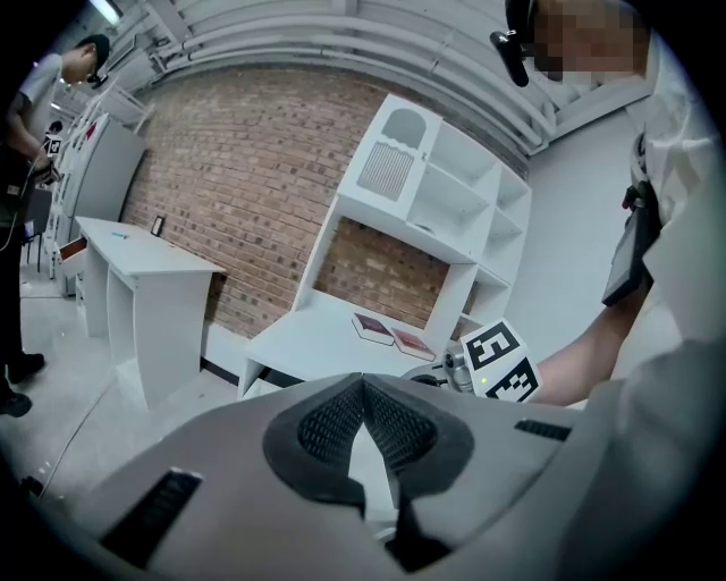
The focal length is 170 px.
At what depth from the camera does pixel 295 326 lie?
1.794 feet

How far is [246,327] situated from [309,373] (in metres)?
0.87

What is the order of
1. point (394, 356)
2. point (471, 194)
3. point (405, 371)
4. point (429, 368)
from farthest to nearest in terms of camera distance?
1. point (471, 194)
2. point (394, 356)
3. point (405, 371)
4. point (429, 368)

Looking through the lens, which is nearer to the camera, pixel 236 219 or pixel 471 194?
pixel 471 194

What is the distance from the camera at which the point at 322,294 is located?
35.58 inches

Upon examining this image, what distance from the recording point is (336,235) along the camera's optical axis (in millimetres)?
942

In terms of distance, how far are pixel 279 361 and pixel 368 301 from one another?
2.300 ft

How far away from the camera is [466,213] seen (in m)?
0.88

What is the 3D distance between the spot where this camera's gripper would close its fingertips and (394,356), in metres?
0.57

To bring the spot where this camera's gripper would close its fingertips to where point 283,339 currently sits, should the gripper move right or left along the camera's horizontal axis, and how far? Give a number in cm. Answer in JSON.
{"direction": "left", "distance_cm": 22.1}

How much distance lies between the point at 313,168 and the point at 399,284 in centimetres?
87.8

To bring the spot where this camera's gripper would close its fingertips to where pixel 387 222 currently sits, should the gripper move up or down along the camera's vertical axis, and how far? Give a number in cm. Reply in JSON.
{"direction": "up", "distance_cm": 35.1}

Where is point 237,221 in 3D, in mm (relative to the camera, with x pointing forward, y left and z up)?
(875, 758, 408)

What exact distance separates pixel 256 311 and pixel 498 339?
1122 millimetres

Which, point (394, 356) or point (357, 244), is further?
point (357, 244)

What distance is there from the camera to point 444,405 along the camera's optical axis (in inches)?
2.39

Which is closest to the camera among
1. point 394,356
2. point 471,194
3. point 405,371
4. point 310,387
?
point 310,387

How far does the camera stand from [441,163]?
0.87 metres

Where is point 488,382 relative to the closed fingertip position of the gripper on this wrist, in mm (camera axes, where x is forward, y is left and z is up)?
(15, -108, -33)

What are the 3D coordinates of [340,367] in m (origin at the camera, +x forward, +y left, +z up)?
(0.421, 0.055, -0.204)

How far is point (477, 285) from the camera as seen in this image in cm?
100.2

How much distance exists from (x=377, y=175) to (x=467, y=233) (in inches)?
23.16

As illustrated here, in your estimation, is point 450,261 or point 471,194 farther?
point 450,261

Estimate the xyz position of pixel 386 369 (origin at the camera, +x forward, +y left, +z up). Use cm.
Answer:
(50.2, -7.5, -25.1)

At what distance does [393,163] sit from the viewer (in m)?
0.63

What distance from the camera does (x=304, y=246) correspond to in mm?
941

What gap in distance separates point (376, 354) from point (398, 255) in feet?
2.00
